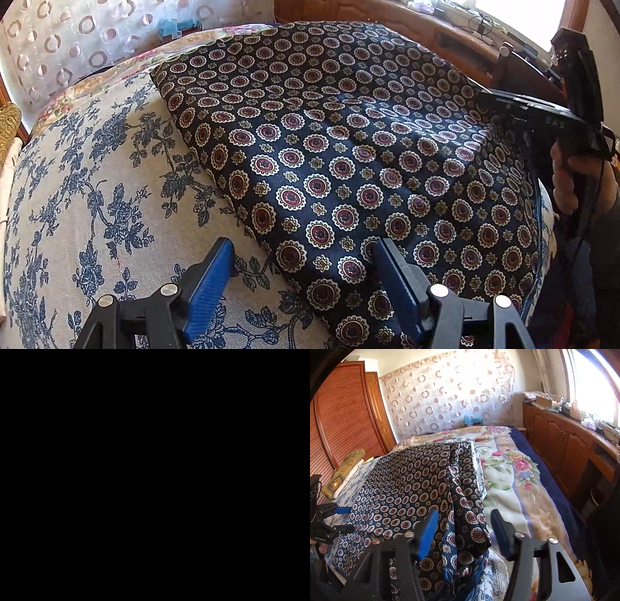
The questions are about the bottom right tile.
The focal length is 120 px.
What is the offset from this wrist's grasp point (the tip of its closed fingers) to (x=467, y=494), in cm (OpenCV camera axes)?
(0.4, -1.7, 5.9)

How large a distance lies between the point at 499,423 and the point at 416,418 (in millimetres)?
1475

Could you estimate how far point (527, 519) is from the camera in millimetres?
426

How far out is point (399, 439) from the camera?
2115 mm

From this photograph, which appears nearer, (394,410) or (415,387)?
(415,387)

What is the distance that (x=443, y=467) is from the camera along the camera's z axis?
0.707ft

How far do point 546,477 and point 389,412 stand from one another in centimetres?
260.9

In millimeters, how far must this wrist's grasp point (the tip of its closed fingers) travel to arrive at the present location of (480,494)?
66

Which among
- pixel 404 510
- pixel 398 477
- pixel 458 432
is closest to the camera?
pixel 404 510

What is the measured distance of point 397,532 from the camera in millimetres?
163

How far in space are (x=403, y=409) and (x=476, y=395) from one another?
1.329 meters

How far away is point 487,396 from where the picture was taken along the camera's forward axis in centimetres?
155.5

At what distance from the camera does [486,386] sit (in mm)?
1447

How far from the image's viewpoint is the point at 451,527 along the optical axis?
5.02 inches

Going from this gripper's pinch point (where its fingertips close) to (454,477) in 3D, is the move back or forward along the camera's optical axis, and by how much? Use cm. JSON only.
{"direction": "forward", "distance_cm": 7.2}

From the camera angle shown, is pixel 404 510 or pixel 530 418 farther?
pixel 530 418

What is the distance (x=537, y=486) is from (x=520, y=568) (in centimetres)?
61.3

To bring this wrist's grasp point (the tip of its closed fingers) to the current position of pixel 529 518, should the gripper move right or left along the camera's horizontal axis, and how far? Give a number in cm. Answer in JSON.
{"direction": "right", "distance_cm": 26.6}

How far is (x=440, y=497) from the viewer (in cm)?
18.1

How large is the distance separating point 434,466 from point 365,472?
39.8 cm

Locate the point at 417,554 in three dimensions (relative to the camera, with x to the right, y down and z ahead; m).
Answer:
(-0.028, 0.044, 0.060)

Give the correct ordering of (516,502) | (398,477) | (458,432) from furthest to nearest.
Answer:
(458,432)
(516,502)
(398,477)

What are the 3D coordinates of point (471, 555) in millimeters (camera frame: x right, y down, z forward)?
(8, 79, 113)

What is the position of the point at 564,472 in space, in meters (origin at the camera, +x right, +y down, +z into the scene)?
(1.018, -0.099, 0.902)

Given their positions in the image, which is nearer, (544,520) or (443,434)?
(544,520)

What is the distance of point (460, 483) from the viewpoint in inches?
8.20

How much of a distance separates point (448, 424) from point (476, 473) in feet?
6.526
